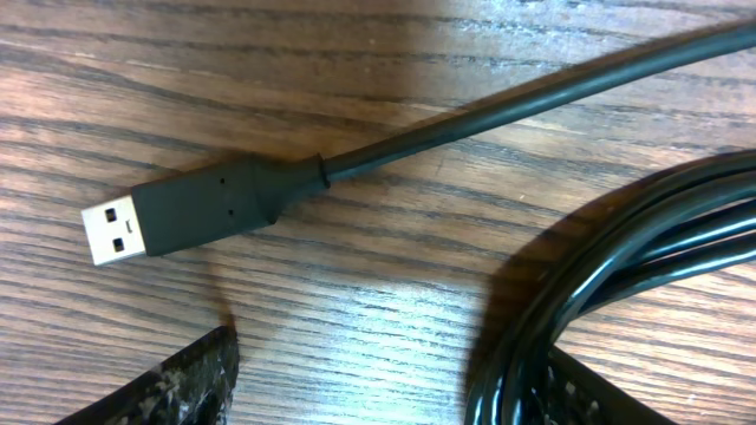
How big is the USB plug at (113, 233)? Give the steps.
Real size ≈ 1.2 cm
Opposite edges: (106, 203), (120, 258)
Size in pixels = √((120 − 106)² + (258 − 203)²) = 57 px
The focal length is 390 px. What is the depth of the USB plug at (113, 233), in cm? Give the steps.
Depth = focal length × real size ÷ size in pixels = 390 × 1.2 ÷ 57 = 8.2 cm
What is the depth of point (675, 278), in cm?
8.3
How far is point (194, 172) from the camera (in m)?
0.075
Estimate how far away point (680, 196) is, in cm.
7.6
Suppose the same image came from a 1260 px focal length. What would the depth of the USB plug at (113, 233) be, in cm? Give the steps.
Depth = focal length × real size ÷ size in pixels = 1260 × 1.2 ÷ 57 = 26.5 cm
